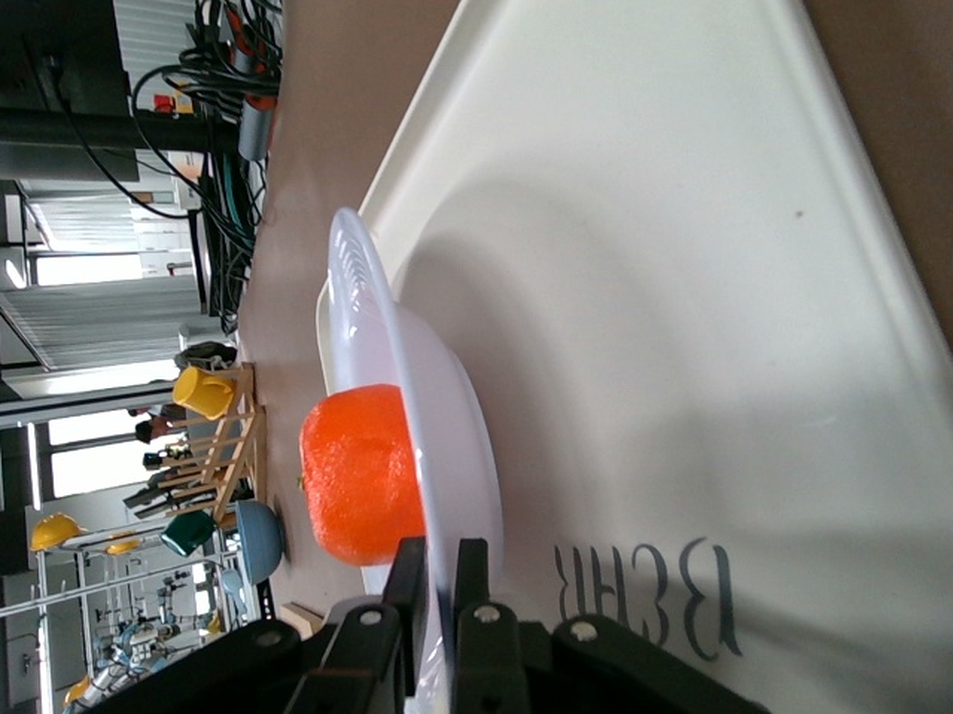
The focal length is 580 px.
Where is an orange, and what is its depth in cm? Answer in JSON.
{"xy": [359, 479], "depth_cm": 20.0}
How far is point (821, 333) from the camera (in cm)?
11.0
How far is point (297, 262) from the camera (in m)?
0.554
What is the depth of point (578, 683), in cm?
10.4
